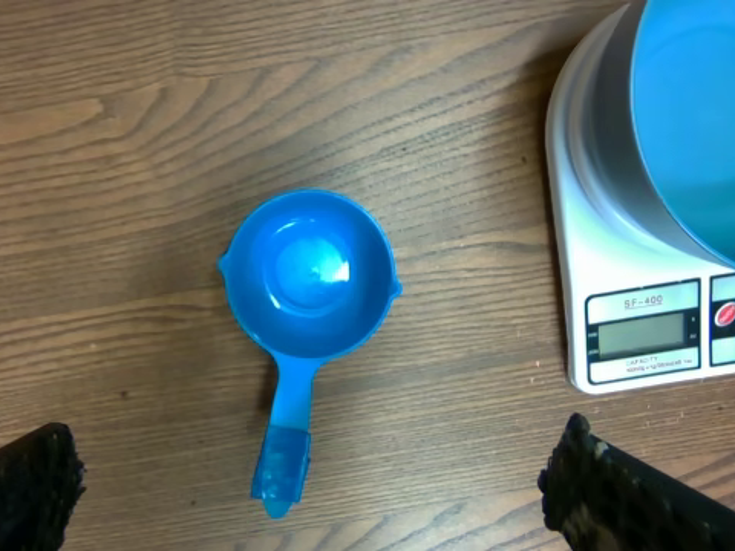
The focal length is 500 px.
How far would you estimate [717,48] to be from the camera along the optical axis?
0.273 m

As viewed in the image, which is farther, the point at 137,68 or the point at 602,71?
the point at 137,68

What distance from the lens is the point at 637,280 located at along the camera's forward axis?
0.297 m

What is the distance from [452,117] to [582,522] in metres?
0.253

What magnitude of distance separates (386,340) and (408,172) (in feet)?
0.335

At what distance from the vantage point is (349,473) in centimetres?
30.8

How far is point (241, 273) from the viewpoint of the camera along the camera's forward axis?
0.261m

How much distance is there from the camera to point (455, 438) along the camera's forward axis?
0.314m

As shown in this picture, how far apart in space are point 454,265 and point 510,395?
0.088 metres

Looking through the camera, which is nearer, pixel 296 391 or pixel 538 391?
pixel 296 391

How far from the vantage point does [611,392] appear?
0.323 m

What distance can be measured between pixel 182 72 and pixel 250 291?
0.447 feet

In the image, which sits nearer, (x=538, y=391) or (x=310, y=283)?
(x=310, y=283)

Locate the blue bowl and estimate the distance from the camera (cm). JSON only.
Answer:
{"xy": [734, 138], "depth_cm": 28.0}

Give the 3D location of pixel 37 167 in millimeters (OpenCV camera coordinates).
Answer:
(-195, -64, 277)

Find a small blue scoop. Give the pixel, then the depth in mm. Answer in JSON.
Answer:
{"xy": [305, 306], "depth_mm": 296}

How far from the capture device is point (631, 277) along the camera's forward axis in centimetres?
29.7

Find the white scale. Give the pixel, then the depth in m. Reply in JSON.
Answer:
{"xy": [643, 331], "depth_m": 0.304}

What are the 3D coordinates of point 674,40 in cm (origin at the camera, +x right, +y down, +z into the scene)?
(15.6, -12.0, 26.8)

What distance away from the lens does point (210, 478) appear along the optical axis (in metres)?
0.299
